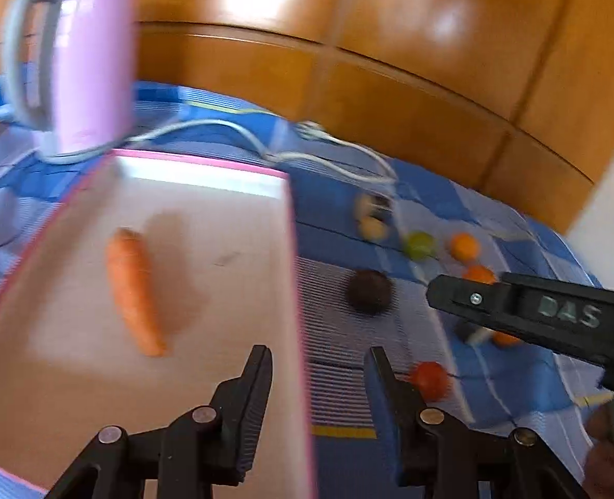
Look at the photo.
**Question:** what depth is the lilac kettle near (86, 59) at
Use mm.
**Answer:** 231 mm.

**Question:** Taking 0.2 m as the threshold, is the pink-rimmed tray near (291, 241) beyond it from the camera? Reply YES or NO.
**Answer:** YES.

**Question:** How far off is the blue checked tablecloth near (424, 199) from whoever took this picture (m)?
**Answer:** 0.441 m.

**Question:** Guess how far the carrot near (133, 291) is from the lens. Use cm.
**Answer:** 16.4 cm.

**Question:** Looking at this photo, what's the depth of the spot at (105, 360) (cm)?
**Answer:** 14.7 cm.

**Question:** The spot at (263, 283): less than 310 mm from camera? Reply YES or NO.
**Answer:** YES.

